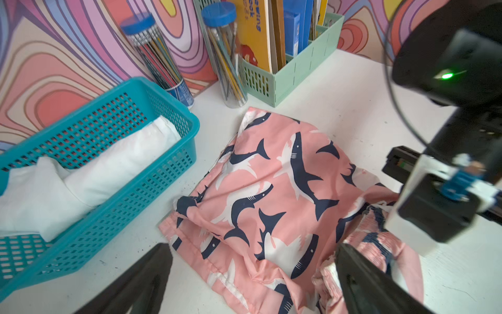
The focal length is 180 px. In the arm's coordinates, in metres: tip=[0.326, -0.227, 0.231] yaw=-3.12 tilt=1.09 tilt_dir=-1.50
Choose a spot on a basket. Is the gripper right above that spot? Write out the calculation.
Basket: at (61, 253)
Spot straight below the gripper: (265, 275)
Offset right in the image ≈ -0.282 m
Offset up in the image ≈ 0.024 m
Image right, in the arm's axes = (cos(yaw), sin(yaw)) = (cos(-3.12), sin(-3.12)) = (-1.000, -0.022)
Image up, in the arm's axes = (-sin(yaw), cos(yaw)) = (0.022, -1.000)
Move = offset right * image right + offset up * image up = -0.282 * (-1.000, -0.022) + 0.024 * (0.022, -1.000) = (0.283, -0.018) m
New position = tip + move = (0.326, -0.227) + (0.283, -0.018) = (0.609, -0.245) m
Distance to move = sqrt(0.283^2 + (-0.018)^2) = 0.284 m
Lined up (within 0.02 m)? 0.284 >= 0.02, so no
